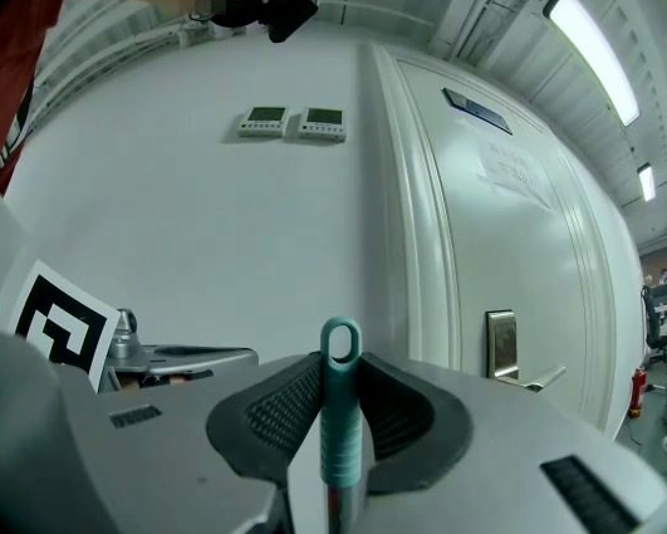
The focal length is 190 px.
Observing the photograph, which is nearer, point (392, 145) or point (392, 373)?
point (392, 373)

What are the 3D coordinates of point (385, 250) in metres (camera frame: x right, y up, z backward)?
(0.075, 0.023, -0.268)

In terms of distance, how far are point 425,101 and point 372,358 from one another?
2.048 feet

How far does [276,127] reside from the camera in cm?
28.2

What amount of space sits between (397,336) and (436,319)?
0.194 feet

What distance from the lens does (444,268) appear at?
10.34 inches

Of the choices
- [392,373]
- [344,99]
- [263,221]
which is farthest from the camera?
[344,99]

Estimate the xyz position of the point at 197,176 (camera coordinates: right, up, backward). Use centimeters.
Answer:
(-22.5, 14.6, -25.6)

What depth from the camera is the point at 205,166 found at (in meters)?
0.261

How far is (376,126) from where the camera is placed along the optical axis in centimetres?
32.3

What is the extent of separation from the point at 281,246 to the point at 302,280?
0.054 meters

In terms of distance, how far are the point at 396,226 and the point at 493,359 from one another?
28.3 cm

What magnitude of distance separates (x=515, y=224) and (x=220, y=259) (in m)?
0.585

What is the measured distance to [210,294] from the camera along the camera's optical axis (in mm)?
225

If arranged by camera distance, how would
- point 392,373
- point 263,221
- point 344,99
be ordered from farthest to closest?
point 344,99, point 263,221, point 392,373

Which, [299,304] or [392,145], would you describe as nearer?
[299,304]

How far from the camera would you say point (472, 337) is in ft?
0.844

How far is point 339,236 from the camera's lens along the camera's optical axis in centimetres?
26.6

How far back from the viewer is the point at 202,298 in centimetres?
22.2

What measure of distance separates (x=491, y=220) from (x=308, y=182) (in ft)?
1.215

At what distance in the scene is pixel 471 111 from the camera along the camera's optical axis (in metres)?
0.411

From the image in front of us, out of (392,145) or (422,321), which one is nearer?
(422,321)

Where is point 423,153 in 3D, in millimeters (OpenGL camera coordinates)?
(175, 219, -311)
